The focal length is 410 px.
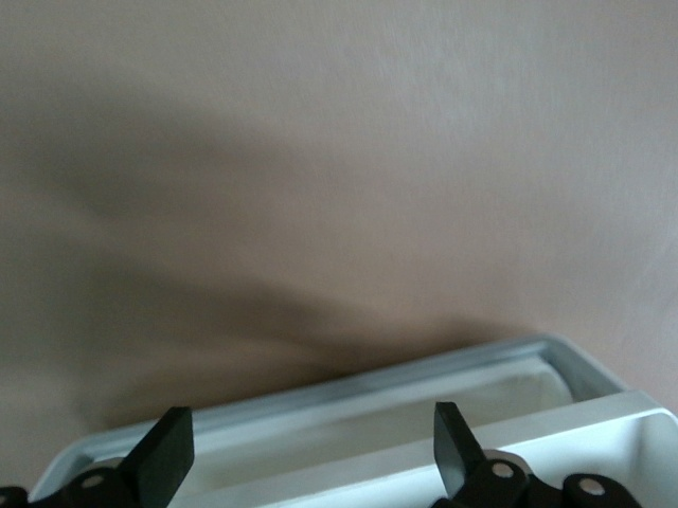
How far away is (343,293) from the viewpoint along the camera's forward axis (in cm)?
21.6

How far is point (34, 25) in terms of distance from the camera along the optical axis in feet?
0.513

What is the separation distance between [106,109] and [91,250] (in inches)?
2.56

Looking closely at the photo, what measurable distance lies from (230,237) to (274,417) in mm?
94

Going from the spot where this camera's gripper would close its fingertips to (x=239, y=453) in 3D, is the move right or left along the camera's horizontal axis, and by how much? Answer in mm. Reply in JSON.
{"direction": "left", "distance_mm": 40}

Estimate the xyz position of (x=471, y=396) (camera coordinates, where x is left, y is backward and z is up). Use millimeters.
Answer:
(-67, -211, -71)

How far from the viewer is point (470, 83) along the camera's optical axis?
0.183m

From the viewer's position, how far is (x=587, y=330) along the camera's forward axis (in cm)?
24.4

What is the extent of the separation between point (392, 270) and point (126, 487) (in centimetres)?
14.7

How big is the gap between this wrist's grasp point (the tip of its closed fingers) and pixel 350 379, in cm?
6.1

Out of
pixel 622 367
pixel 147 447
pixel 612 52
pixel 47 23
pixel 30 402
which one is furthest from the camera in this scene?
pixel 622 367

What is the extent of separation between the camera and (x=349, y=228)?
202 millimetres

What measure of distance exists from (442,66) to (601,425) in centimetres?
16.7

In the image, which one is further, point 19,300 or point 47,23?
point 19,300

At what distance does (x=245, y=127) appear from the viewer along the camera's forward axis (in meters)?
0.179

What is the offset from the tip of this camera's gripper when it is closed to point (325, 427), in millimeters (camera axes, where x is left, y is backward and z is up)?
(-2, -42, -23)

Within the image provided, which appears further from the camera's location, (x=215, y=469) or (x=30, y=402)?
(x=30, y=402)

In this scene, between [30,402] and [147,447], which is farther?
[30,402]

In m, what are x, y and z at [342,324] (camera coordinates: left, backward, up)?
(0.000, -0.222, -0.036)

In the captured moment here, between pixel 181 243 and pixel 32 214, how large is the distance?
6.5cm

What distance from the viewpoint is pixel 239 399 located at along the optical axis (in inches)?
9.15

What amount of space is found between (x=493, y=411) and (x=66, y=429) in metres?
0.232

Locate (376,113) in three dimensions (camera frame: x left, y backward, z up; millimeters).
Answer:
(-15, -183, 65)

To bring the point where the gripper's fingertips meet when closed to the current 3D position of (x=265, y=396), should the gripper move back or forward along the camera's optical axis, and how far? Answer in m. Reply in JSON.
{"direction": "forward", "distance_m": 0.059}

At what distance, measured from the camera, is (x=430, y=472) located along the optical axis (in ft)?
0.530

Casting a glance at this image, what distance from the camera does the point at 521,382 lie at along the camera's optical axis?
8.43 inches

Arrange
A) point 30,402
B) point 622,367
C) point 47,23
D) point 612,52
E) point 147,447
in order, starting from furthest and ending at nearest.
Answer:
point 622,367
point 30,402
point 612,52
point 47,23
point 147,447
